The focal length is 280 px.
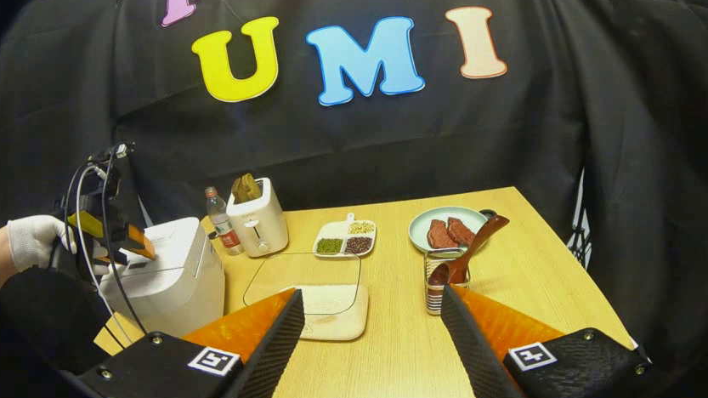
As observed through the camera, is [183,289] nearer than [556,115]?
Yes

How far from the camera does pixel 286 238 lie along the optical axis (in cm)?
70.6

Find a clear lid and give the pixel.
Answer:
[305, 275]

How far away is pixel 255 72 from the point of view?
2.486 ft

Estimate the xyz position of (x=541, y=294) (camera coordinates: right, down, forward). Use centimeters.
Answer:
(34.3, 21.2, 39.4)

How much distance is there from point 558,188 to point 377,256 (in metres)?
0.732

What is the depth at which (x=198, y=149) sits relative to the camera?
86.9 centimetres

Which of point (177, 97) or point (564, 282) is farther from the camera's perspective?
point (177, 97)

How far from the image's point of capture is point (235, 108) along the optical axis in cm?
81.0

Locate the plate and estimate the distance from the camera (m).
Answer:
(425, 227), 0.665 m

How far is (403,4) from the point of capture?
2.139 ft

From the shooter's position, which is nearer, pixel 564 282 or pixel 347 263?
pixel 564 282

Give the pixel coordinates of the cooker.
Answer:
(168, 283)

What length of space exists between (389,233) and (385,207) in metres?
0.151

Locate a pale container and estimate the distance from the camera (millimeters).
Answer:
[334, 314], 455 millimeters

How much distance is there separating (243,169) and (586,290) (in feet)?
3.438

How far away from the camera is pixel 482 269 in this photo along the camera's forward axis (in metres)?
0.503

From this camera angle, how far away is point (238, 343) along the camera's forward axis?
8.6 centimetres

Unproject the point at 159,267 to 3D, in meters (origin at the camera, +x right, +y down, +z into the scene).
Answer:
(-0.364, 0.152, 0.401)

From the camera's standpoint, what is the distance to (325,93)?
798mm

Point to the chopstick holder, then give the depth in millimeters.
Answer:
(433,300), 415 millimeters

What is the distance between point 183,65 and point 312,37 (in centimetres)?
48.9
